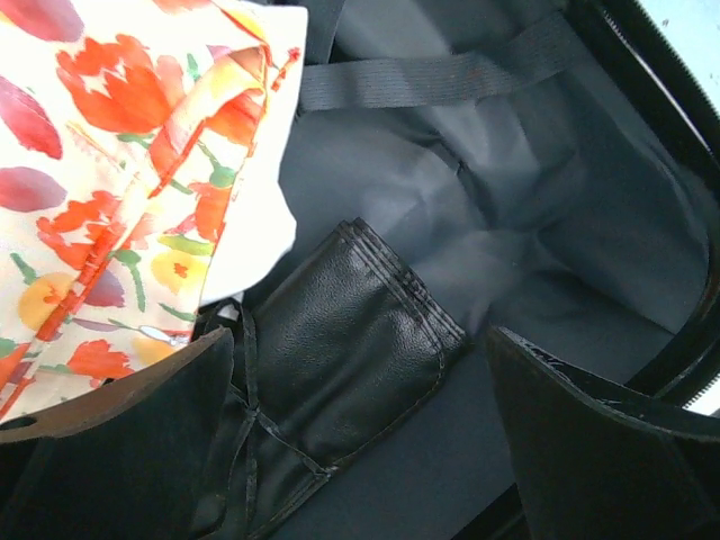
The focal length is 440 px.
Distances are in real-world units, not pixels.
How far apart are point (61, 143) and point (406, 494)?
0.752 ft

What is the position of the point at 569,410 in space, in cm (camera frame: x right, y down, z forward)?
(4.1, 2.7, 8.8)

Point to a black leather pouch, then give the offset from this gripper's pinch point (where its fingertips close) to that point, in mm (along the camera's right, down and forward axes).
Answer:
(339, 339), offset (-12, 20, 106)

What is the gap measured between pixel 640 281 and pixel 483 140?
105 mm

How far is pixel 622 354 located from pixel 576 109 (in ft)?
0.382

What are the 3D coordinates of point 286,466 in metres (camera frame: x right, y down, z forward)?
(-0.048, 0.118, 0.269)

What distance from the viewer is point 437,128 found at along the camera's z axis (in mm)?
230

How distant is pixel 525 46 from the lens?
0.195 m

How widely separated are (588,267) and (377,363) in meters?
0.131

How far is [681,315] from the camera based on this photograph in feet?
0.642

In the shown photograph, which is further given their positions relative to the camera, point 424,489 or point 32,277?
point 424,489

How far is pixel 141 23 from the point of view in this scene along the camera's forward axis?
146mm

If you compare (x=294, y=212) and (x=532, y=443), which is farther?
(x=294, y=212)

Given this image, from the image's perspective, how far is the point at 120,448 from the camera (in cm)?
7.9

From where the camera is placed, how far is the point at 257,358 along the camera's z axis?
9.63 inches

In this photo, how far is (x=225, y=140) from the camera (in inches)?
6.83

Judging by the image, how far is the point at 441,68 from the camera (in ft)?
0.709

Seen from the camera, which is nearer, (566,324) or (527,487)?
(527,487)
